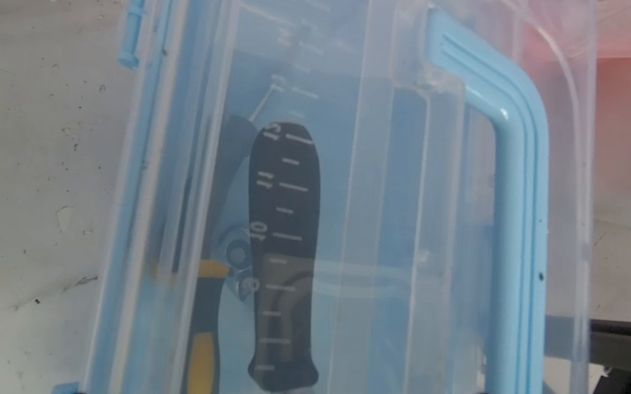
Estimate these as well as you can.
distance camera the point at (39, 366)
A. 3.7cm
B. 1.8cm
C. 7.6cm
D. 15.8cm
D.
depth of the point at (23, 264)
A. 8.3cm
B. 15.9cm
B.
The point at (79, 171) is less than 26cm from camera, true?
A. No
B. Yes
B.
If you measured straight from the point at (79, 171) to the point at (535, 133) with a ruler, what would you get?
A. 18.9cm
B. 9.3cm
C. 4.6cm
A.
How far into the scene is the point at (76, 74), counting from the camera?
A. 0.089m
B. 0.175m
B.
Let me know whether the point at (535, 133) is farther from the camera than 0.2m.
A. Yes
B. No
B.
